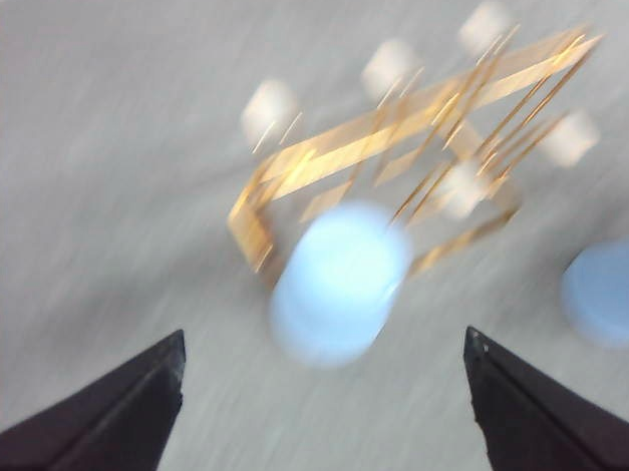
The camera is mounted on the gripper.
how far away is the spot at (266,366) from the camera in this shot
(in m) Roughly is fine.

around 0.37 metres

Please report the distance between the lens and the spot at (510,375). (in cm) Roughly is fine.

around 10 centimetres

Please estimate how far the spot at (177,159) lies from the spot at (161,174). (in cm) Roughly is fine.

around 2 centimetres

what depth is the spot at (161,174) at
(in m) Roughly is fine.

around 0.41 metres

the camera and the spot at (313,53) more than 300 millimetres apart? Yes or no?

yes

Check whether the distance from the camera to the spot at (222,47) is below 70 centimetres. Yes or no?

yes

